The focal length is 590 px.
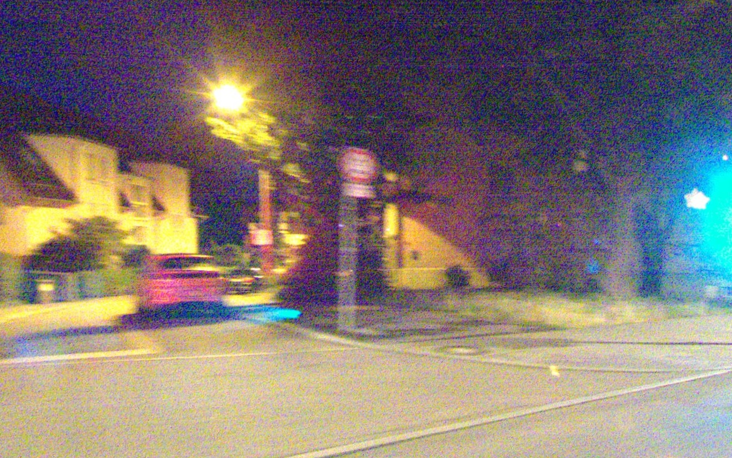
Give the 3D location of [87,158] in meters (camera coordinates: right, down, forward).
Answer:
(-15.59, -3.78, 35.75)

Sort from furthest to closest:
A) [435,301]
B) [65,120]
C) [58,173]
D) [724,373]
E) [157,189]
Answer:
[157,189] > [65,120] > [58,173] > [435,301] > [724,373]

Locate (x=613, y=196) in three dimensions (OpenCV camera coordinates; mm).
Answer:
(7333, -952, 16913)

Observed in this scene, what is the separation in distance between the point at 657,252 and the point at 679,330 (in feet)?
36.6

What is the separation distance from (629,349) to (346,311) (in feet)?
21.1

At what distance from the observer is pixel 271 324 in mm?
12564

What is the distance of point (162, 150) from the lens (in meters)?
66.4

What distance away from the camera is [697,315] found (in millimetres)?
14340

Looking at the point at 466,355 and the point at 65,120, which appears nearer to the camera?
the point at 466,355

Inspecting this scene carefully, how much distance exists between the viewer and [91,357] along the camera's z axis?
8.63 m

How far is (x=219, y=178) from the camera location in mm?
73626

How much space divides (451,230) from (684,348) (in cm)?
1771

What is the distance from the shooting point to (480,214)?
2697cm

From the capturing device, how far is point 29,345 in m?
10.3

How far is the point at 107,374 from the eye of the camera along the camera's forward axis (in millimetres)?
7284

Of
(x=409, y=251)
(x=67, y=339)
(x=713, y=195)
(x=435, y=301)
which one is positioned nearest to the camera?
(x=67, y=339)

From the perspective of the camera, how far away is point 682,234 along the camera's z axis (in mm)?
20730

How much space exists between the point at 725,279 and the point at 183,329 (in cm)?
1759

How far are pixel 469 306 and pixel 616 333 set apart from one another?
347 centimetres

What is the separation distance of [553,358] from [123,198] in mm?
37067

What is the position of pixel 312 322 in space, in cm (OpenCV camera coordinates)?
(-103, 177, 1172)

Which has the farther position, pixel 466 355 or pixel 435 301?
pixel 435 301

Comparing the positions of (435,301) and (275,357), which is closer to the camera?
(275,357)
